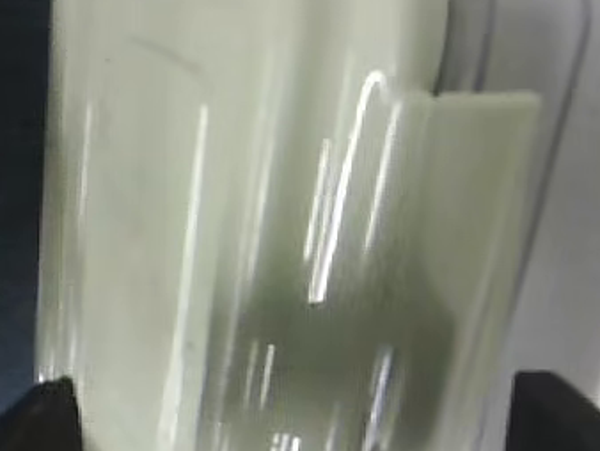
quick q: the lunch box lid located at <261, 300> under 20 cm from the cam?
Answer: yes
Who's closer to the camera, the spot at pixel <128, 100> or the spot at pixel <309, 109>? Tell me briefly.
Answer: The spot at pixel <309, 109>, I think.
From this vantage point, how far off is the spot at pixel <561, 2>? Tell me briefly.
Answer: I'd say 14.1 cm.
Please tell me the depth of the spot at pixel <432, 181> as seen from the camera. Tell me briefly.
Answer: Estimated at 11.3 cm.
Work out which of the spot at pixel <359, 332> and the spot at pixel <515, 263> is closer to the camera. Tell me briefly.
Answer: Pretty sure it's the spot at pixel <359, 332>.
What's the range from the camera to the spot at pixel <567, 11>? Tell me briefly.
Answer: 14.3 cm from the camera.
